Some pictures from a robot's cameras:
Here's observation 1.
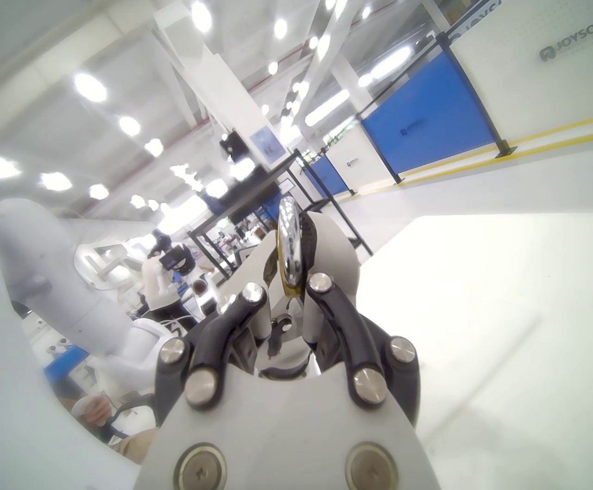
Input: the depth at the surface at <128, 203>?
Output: 525.3 centimetres
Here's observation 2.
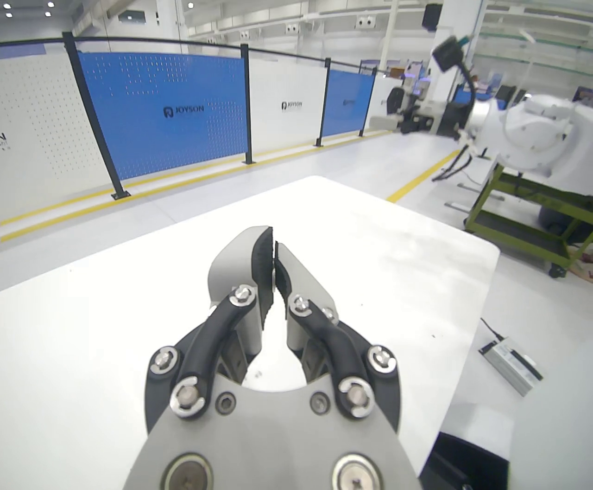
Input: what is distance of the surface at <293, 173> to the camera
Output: 247.0 centimetres
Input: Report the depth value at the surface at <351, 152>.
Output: 325.6 centimetres
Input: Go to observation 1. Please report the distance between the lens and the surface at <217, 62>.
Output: 311.9 centimetres
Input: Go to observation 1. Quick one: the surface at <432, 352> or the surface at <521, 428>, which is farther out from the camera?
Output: the surface at <432, 352>
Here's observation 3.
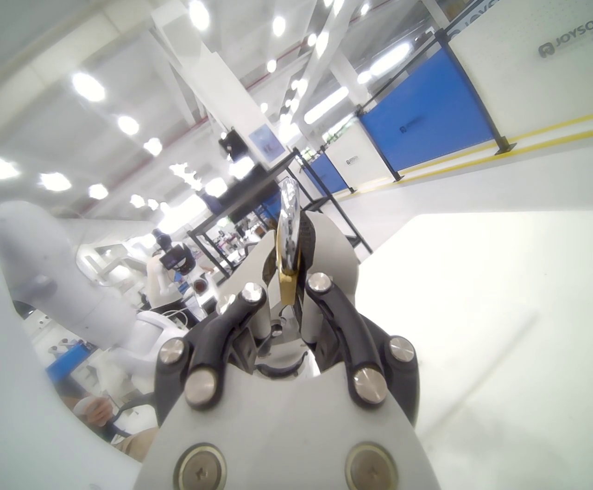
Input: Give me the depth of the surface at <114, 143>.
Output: 399.7 centimetres
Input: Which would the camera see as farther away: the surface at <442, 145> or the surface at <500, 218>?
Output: the surface at <442, 145>
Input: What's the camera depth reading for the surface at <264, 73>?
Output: 485.7 centimetres
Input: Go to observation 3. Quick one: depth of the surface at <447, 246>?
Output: 50.9 centimetres
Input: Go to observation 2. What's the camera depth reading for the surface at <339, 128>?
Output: 371.9 centimetres
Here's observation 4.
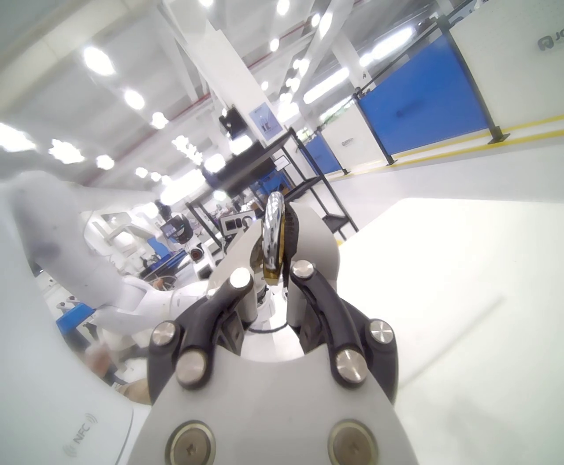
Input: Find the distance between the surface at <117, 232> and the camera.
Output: 463.0 centimetres
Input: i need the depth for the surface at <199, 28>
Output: 280.3 centimetres
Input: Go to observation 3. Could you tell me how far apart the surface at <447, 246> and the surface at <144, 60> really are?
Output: 454.1 centimetres
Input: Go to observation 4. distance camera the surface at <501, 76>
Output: 150.7 centimetres
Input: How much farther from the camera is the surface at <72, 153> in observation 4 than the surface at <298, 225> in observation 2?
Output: 337.3 centimetres
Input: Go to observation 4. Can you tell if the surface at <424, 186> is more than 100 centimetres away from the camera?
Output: yep
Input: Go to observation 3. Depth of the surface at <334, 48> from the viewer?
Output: 457.9 centimetres
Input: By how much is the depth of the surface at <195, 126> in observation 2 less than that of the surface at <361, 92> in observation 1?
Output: 298.0 centimetres
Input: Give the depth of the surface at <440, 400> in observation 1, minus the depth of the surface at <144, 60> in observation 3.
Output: -285.0 centimetres
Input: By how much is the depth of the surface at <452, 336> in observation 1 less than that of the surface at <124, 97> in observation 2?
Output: 126.8 centimetres
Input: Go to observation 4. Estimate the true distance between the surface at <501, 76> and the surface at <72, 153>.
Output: 636.1 centimetres
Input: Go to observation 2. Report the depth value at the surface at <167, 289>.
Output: 38.0 centimetres
